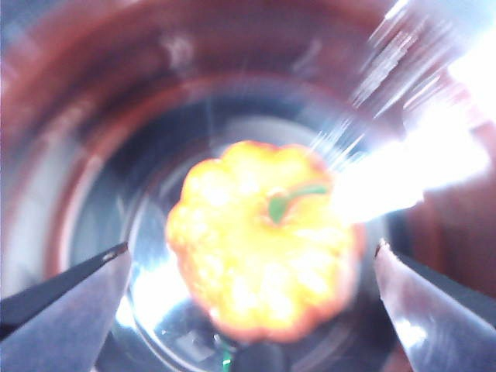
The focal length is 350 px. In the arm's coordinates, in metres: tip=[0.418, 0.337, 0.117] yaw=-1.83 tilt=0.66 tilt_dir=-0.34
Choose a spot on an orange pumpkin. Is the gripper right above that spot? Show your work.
Orange pumpkin: pixel (233, 210)
Where the gripper would land: (253, 252)
Offset right in the picture ≈ -0.009 m
Offset up in the picture ≈ 0.014 m
Picture right, in the arm's axes = (cos(yaw), sin(yaw)) = (cos(-1.83), sin(-1.83)) = (-0.256, -0.967)
Picture up, in the arm's axes = (-sin(yaw), cos(yaw)) = (0.967, -0.256)
Move = offset right * picture right + offset up * picture up = -0.009 * (-0.256, -0.967) + 0.014 * (0.967, -0.256) = (0.016, 0.005) m
Target = tip + move = (0.418, 0.337) + (0.016, 0.005) = (0.434, 0.342) m
Distance to move = sqrt(0.016^2 + 0.005^2) = 0.017 m
Lined up (within 0.02 m)? 0.017 < 0.02, so yes
